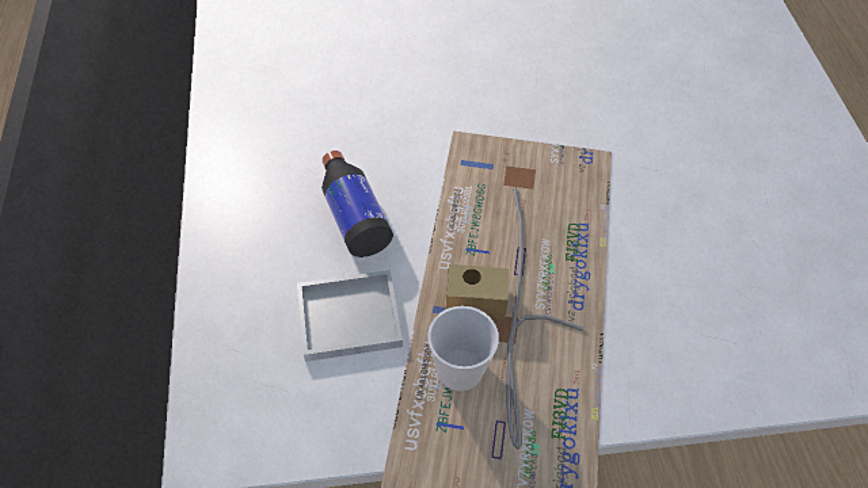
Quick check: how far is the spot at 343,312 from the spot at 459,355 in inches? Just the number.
6
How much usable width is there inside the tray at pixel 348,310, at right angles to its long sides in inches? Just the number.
4
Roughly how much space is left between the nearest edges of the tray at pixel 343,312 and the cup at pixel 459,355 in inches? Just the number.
2
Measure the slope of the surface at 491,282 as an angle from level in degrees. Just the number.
0
